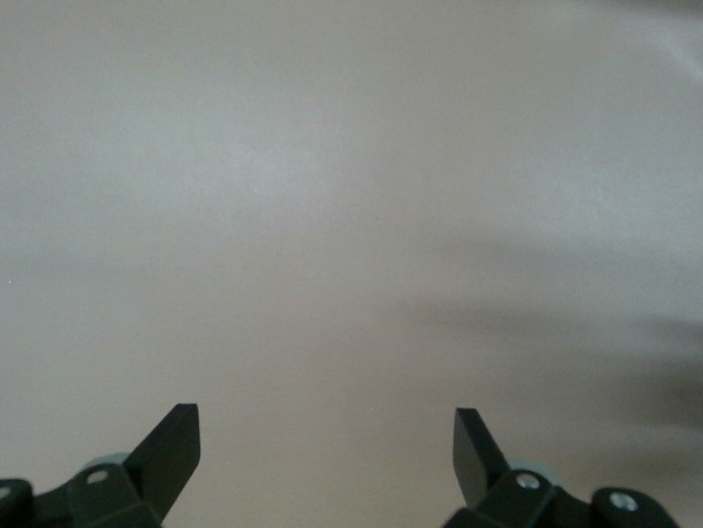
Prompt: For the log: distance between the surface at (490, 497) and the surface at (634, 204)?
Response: 58.7cm

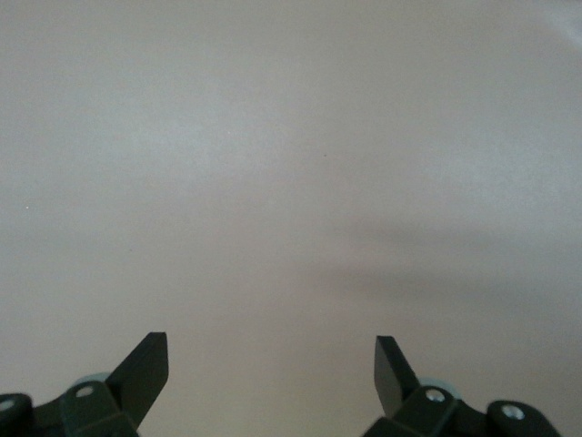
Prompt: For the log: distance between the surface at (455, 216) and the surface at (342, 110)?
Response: 26.3cm

